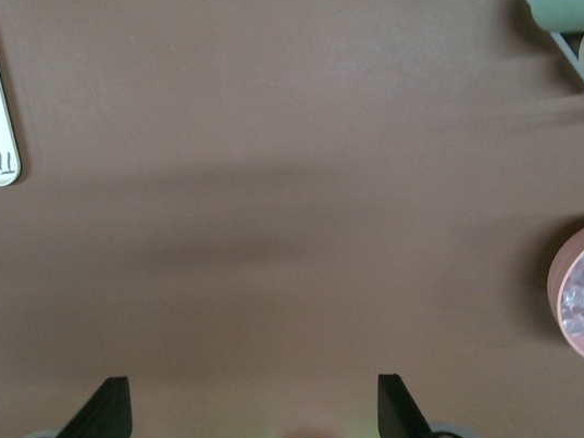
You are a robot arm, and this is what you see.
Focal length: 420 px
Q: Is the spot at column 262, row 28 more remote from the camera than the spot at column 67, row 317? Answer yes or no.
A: no
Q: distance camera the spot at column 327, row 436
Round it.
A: roughly 68 centimeters
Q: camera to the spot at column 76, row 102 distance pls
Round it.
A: roughly 58 centimeters
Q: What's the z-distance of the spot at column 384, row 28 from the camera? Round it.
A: roughly 52 centimeters
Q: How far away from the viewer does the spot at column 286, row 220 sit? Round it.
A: roughly 59 centimeters
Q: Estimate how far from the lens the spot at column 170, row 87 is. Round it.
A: roughly 56 centimeters
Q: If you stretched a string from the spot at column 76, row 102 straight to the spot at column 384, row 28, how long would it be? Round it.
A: roughly 42 centimeters
